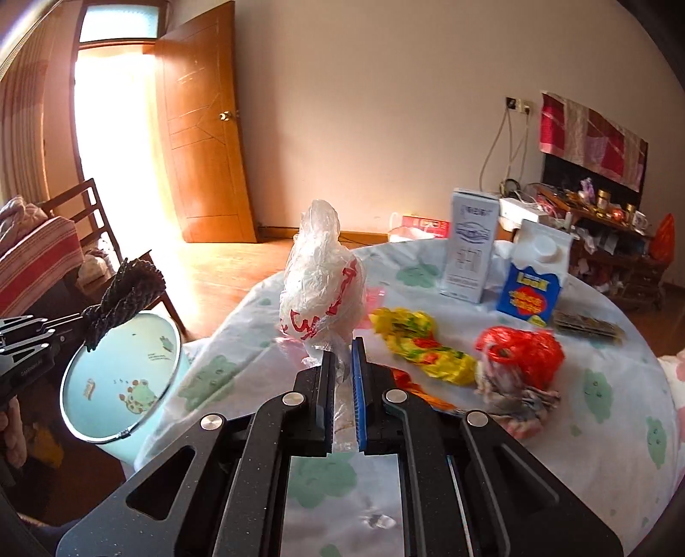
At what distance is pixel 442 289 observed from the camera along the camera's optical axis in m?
0.315

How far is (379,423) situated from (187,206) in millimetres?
2300

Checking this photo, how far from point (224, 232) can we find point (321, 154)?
965 mm

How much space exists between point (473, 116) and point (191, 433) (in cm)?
169.6

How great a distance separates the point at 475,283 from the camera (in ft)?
0.947

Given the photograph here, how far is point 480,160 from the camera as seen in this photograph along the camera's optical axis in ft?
4.230

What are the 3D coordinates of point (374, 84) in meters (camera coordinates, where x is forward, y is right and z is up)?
(1.224, 0.211, 1.153)

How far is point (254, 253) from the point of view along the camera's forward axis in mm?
1784

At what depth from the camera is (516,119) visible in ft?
3.473

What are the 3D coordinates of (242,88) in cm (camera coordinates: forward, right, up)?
(136.6, -65.7, 131.4)

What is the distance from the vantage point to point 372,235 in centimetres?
175.0

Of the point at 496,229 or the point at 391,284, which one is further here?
the point at 391,284

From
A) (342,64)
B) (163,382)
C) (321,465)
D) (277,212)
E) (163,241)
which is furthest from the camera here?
(163,241)

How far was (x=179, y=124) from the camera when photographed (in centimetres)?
146.6

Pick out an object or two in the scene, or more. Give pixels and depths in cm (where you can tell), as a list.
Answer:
- red bag (522,351): 17.5 cm
- crumpled clear plastic bag (318,278)
- white carton (471,244): 26.8 cm
- blue-labelled carton (533,282): 24.2 cm
- yellow wrapper (422,347): 21.7 cm

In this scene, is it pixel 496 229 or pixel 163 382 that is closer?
pixel 496 229

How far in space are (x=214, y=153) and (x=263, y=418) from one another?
1963mm

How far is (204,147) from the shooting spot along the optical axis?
1.548 m
